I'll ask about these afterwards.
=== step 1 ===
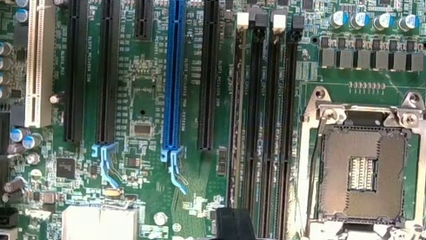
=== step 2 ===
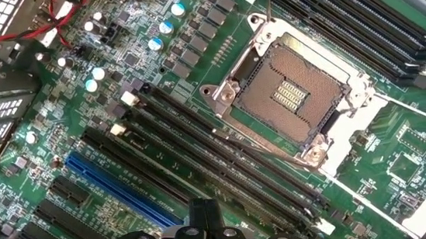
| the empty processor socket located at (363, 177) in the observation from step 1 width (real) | 4.9 centimeters |
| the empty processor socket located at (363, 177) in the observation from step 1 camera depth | 20.7 centimeters |
